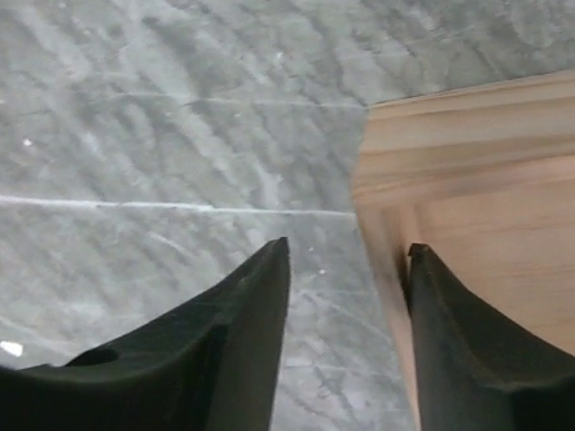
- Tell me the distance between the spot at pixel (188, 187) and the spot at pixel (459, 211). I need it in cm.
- 9 cm
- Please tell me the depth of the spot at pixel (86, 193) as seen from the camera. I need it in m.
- 0.21 m
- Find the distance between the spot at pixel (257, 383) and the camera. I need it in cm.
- 11 cm
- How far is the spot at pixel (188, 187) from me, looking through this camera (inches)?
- 8 in
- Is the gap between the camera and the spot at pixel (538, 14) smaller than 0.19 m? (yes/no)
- Yes
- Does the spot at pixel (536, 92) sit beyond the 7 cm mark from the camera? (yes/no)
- Yes
